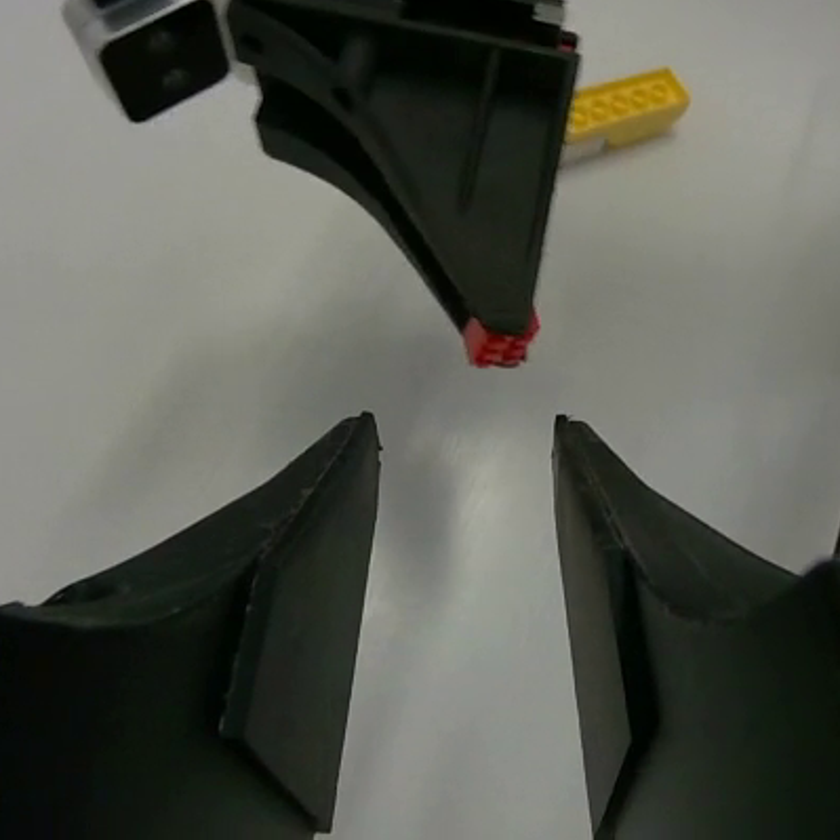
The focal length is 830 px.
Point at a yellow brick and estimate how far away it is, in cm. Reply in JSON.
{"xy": [624, 112], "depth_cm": 53.5}
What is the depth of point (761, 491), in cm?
46.6
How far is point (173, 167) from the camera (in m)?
0.504
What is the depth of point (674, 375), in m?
0.490
